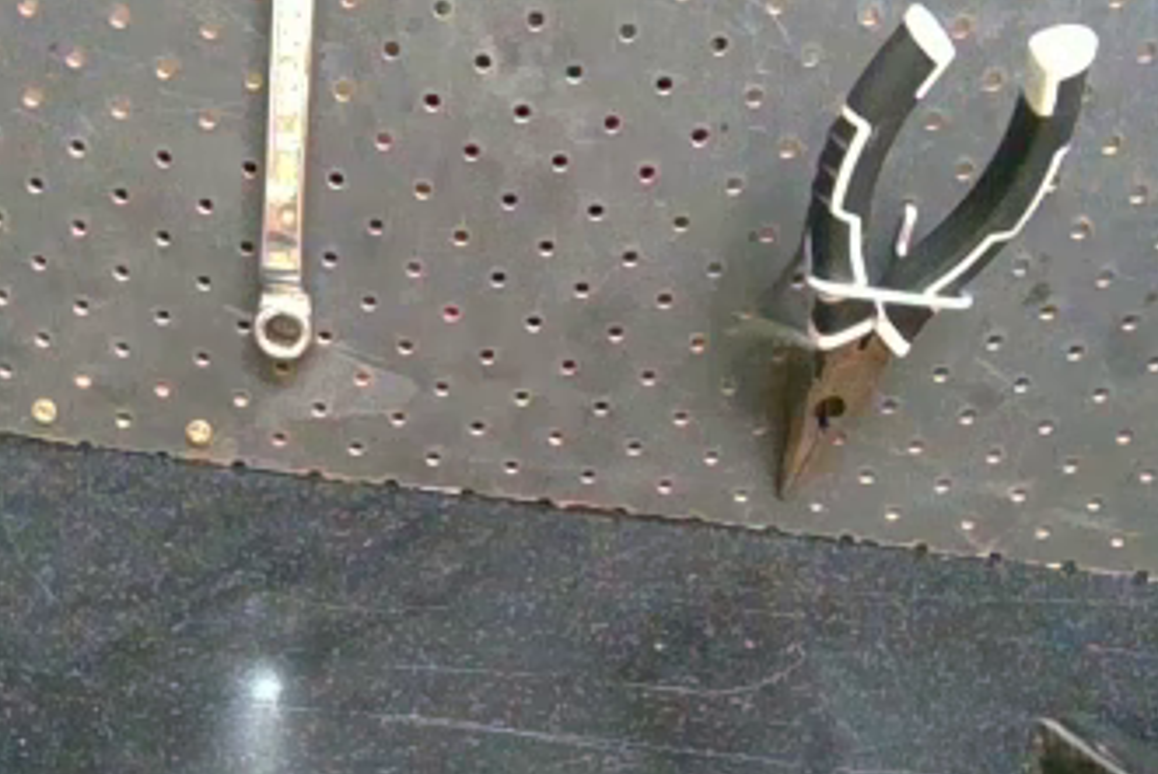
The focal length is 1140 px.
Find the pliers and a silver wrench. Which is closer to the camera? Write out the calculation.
Pliers: pixel (879, 285), depth ~ 31.7 cm
Silver wrench: pixel (281, 274), depth ~ 35.1 cm
Compare the depths: 31.7 < 35.1
Answer: pliers
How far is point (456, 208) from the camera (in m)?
0.340
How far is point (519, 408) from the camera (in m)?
0.370
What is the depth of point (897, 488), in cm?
37.5
